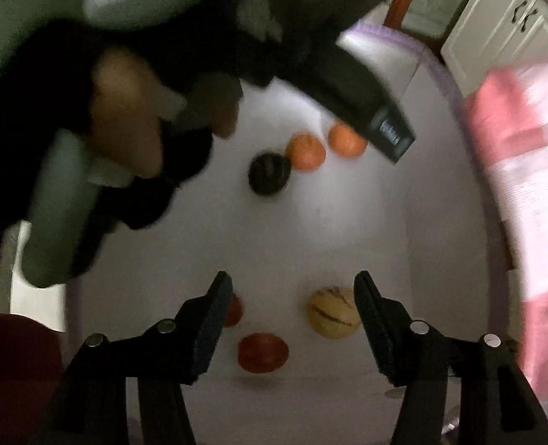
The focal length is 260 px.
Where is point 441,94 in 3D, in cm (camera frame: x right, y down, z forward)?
(15.1, -11.7, 17.7)

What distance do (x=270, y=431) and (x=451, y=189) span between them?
10.05 inches

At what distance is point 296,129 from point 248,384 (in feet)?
0.829

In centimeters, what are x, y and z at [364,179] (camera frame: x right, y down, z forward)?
(9.3, -4.4, 25.0)

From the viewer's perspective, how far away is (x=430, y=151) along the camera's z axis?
0.204 meters

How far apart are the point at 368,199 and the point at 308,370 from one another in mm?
170

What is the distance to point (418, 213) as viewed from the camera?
0.225 m

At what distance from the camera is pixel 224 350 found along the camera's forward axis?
195mm

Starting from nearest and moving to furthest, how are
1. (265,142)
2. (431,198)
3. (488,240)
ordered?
(488,240), (431,198), (265,142)

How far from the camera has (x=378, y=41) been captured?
182 millimetres

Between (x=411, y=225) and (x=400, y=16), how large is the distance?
1.357m

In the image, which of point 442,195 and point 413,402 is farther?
point 442,195

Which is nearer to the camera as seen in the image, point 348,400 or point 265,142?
point 348,400

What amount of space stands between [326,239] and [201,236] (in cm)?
11.3

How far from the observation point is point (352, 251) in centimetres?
22.6

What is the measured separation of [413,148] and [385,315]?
0.220m

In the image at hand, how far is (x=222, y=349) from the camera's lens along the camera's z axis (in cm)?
19.5

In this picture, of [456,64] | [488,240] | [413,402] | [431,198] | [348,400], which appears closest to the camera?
[413,402]

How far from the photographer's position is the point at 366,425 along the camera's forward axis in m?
0.158

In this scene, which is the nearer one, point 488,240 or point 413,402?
point 413,402

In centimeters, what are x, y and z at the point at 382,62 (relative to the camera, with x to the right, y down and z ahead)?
(10.5, -15.8, 20.2)

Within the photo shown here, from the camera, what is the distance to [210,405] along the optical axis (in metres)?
0.173

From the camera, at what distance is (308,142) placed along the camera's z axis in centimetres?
23.4
